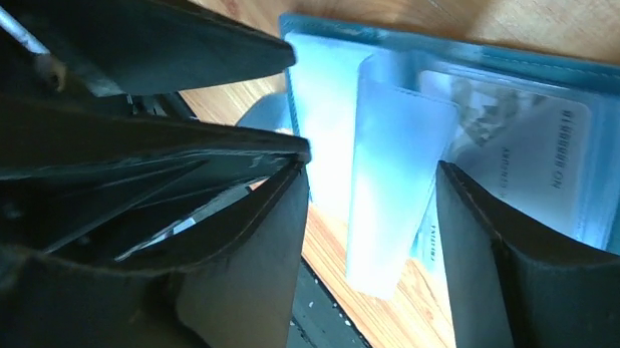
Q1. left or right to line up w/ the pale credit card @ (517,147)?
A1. right

